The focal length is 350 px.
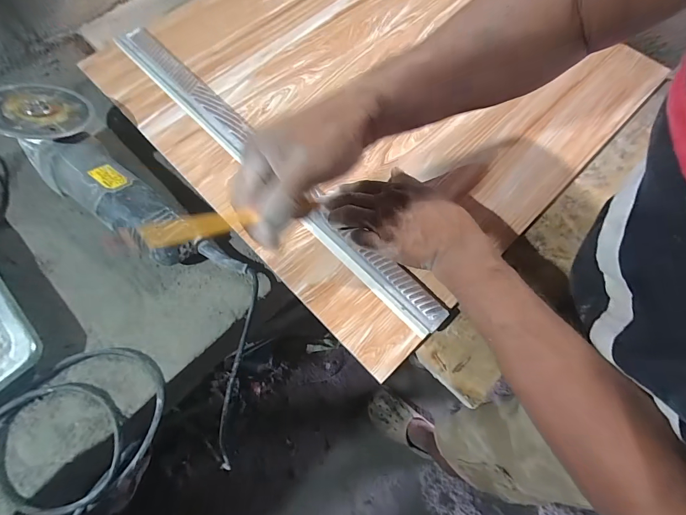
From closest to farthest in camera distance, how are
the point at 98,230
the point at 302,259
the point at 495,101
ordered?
1. the point at 495,101
2. the point at 302,259
3. the point at 98,230

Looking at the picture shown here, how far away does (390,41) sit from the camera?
516mm

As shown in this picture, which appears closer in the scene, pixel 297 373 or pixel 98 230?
pixel 98 230

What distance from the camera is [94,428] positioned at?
34.6 centimetres

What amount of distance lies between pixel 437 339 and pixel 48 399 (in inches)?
15.84

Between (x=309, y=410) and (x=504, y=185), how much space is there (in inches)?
39.14

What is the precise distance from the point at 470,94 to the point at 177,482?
1290mm

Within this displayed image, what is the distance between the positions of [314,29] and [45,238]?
46.5cm

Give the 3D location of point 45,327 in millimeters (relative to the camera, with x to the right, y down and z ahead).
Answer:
(-326, 77, 380)

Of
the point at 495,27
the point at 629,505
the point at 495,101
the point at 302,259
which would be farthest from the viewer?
the point at 302,259

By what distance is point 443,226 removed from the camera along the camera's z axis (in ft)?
1.095

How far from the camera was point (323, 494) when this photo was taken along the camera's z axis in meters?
1.079

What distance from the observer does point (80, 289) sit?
40.2cm

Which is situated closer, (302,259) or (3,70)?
(302,259)

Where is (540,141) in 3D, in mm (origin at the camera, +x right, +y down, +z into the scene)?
(255, -150, 447)

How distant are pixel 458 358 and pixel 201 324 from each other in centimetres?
27.9

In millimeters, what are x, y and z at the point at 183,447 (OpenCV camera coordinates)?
(-511, 606, 1108)

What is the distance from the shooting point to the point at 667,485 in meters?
0.194

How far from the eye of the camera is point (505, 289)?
0.962ft

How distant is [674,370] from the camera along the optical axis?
19.7 centimetres

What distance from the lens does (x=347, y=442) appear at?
3.709ft

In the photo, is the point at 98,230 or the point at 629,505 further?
the point at 98,230

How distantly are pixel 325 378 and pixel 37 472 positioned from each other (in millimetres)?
904
